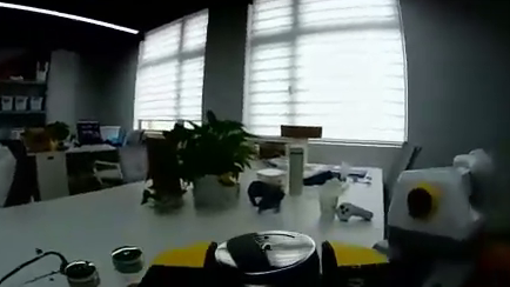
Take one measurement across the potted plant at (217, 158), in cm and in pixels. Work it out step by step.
Physical size ≈ 32.0 cm
Opposite edges: (180, 173), (253, 145)
Apparent size = √((253 − 180)² + (173 − 145)²) = 78 px
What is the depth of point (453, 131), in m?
1.71
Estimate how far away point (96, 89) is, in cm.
418.3
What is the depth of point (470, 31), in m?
1.54
